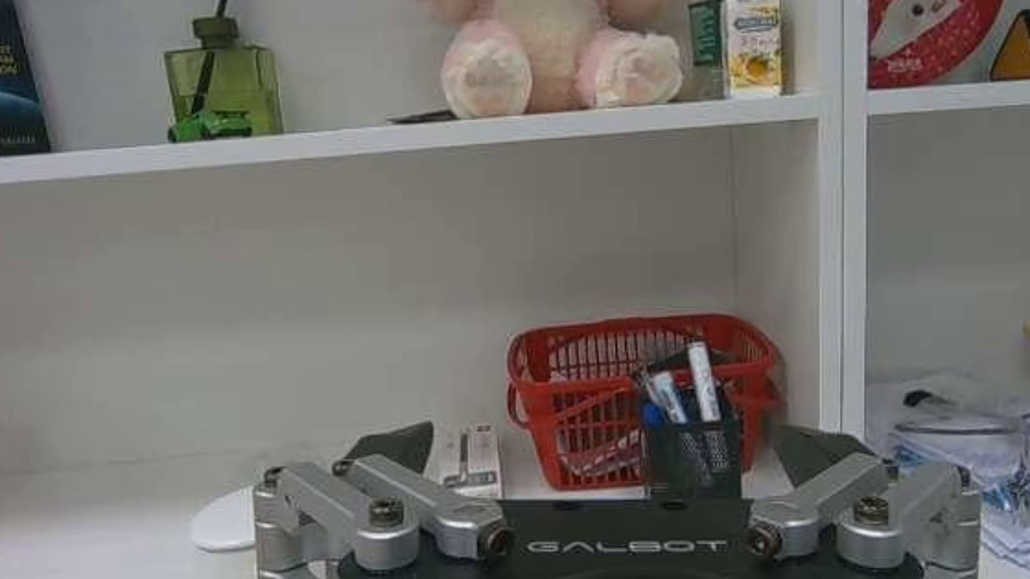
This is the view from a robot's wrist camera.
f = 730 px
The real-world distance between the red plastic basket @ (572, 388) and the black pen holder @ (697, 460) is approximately one hundred twenty-four millimetres.
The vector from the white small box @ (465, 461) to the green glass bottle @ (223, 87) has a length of four hundred thirty millimetres.
